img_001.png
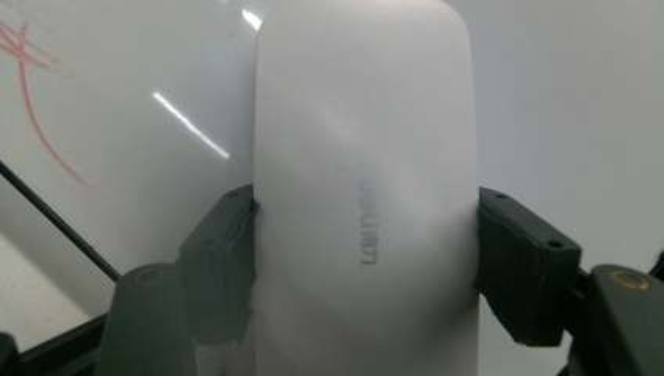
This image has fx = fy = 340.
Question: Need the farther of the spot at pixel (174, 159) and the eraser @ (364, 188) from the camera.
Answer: spot at pixel (174, 159)

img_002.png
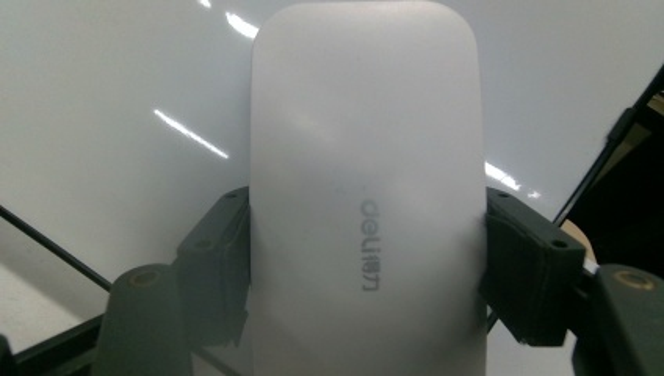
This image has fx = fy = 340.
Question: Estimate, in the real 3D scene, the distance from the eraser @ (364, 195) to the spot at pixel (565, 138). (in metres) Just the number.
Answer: 0.080

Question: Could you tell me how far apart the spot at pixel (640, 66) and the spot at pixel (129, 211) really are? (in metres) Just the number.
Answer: 0.179

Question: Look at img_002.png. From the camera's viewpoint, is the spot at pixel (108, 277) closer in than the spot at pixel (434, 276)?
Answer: no

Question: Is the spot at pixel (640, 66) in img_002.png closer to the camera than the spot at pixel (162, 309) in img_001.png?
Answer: no

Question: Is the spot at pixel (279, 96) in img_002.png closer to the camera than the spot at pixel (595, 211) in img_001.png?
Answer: yes

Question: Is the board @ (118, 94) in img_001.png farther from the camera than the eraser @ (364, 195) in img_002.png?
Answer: yes

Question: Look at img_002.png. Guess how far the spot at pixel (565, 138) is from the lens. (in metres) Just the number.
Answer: 0.113

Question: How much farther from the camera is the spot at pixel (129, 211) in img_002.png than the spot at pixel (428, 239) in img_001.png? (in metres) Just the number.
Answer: 0.031

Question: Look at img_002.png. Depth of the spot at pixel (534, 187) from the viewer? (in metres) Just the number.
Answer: 0.114

